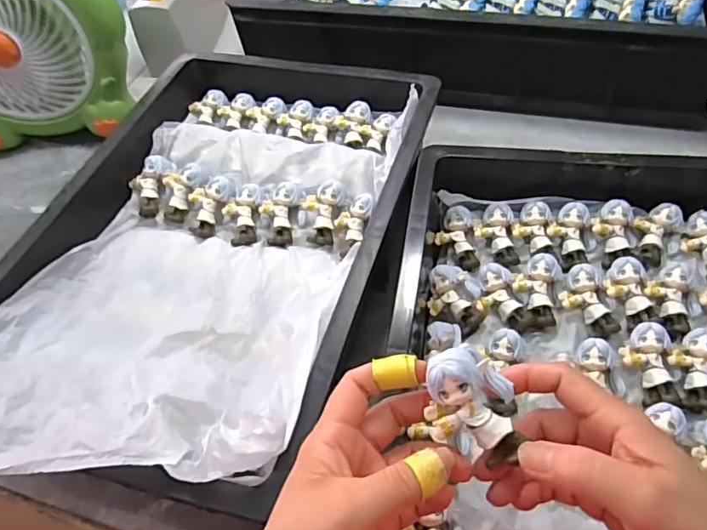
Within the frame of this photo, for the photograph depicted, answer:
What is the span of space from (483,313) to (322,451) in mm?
218

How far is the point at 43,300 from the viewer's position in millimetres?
478

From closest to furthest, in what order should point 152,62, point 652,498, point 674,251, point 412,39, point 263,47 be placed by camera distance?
point 652,498
point 674,251
point 412,39
point 263,47
point 152,62

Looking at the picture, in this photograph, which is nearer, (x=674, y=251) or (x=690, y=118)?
(x=674, y=251)

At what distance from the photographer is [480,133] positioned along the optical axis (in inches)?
24.57

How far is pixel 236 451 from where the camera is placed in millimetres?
331

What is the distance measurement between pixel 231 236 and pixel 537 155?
30.2 centimetres

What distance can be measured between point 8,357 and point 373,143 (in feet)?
1.223

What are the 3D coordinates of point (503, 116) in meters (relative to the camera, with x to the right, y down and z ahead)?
(0.182, -0.180, 0.634)

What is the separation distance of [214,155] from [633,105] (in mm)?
463

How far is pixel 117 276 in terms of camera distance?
510 millimetres

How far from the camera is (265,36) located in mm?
667

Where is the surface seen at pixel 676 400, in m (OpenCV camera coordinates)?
(0.232, 0.097, 0.374)

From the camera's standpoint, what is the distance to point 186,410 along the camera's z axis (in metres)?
0.366

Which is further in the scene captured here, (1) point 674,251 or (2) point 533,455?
(1) point 674,251

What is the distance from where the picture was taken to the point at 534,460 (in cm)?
25.1

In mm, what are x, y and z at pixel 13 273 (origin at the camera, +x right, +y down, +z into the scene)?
(-282, 6, 472)

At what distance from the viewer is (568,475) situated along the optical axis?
0.237 metres

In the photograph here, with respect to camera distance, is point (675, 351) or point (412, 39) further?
point (412, 39)

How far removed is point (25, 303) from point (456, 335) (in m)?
0.357

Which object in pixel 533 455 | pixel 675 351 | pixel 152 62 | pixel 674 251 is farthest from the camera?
pixel 152 62

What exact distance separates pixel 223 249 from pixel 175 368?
0.143 meters

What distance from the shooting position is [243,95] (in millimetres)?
627
